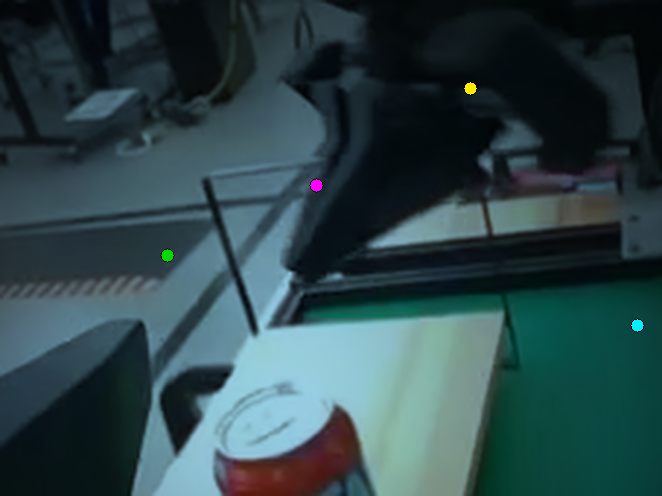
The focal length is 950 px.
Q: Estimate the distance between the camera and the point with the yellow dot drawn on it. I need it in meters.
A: The camera is 0.291 m from the point with the yellow dot drawn on it.
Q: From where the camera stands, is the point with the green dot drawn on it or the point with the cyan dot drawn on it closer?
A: The point with the cyan dot drawn on it is in front.
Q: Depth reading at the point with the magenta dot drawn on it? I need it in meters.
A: The point with the magenta dot drawn on it sits about 0.372 m away.
